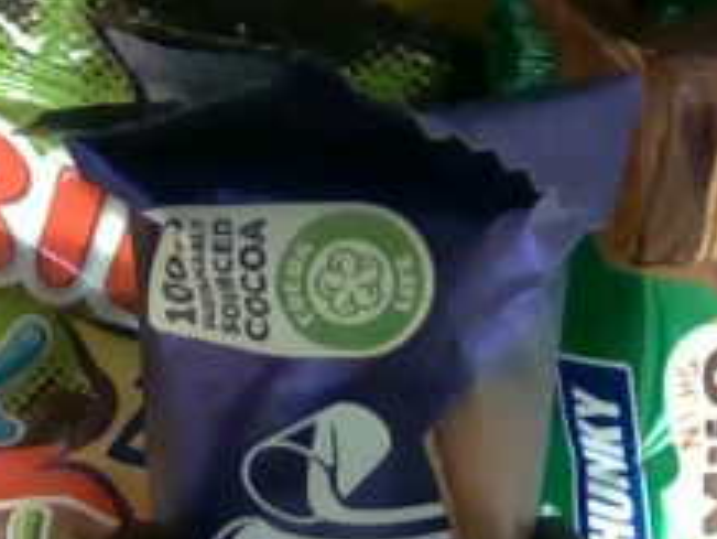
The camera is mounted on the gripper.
point (x=388, y=332) depth from viewpoint: 0.07 m
range to point (x=302, y=385): 0.07 m
measured depth of point (x=34, y=299): 0.11 m
point (x=223, y=193) range from camera: 0.07 m
